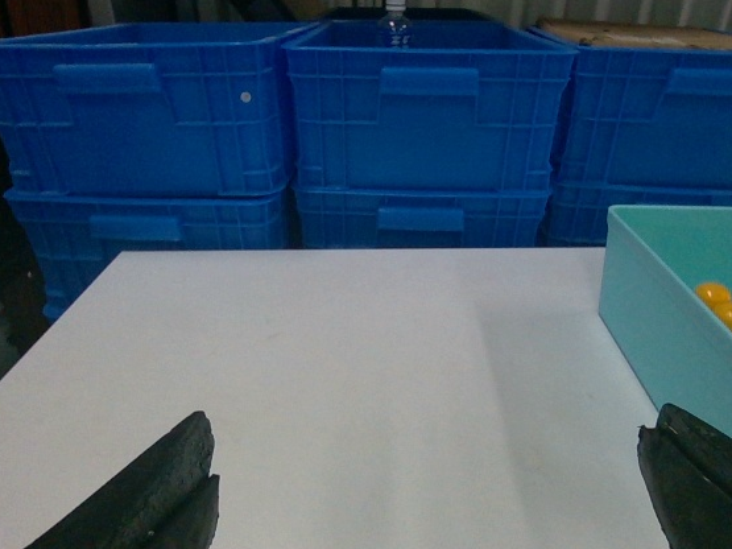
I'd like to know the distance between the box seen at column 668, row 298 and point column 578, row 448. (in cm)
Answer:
11.9
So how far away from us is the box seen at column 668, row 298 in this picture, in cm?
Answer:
35.6
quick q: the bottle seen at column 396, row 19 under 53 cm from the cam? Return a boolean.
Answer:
false
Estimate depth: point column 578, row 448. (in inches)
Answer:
13.8
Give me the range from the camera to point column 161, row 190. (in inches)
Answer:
24.3
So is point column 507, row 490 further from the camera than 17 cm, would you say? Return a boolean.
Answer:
true
